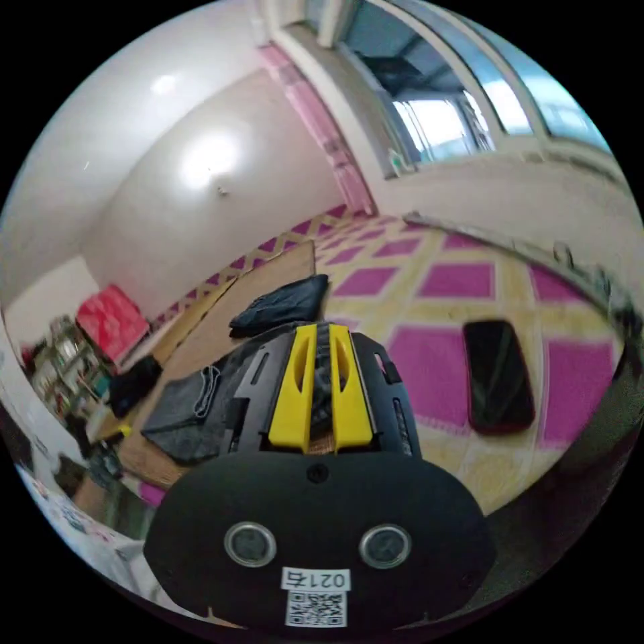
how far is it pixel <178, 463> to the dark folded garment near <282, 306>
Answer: 49 cm
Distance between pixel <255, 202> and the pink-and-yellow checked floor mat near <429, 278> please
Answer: 179 cm
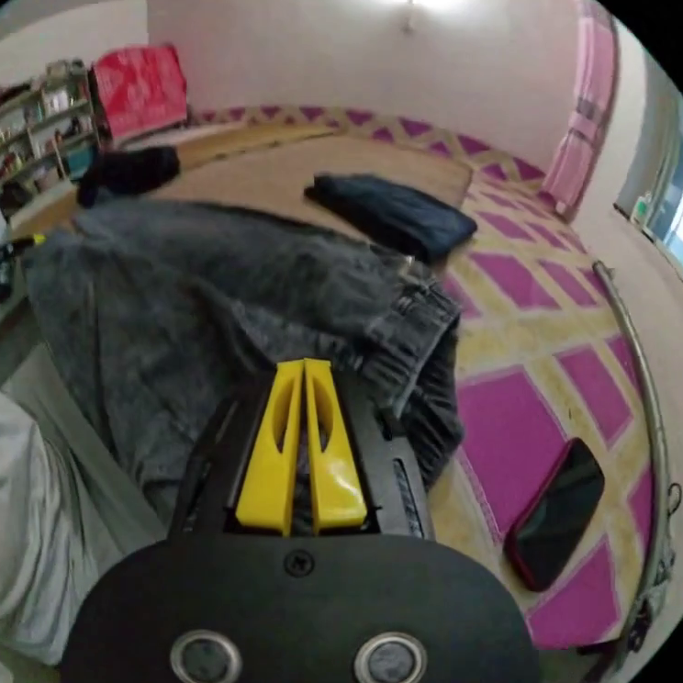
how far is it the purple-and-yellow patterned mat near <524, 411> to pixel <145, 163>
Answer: 105 cm
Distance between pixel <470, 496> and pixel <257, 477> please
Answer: 22 cm
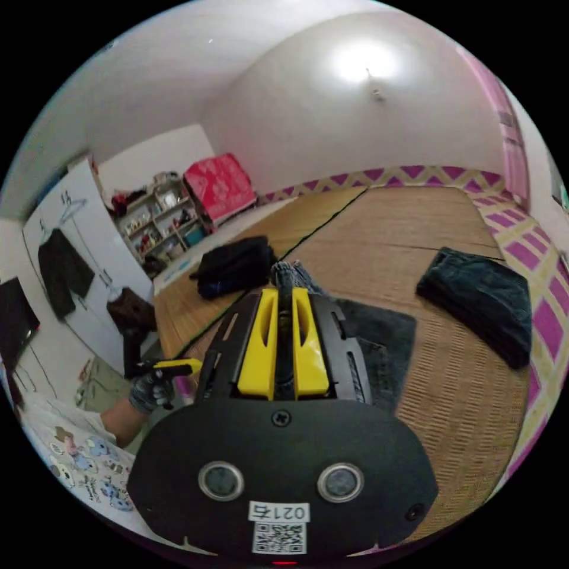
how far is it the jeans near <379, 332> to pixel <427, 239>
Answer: 47 cm
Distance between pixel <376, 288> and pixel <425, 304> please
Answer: 14 cm
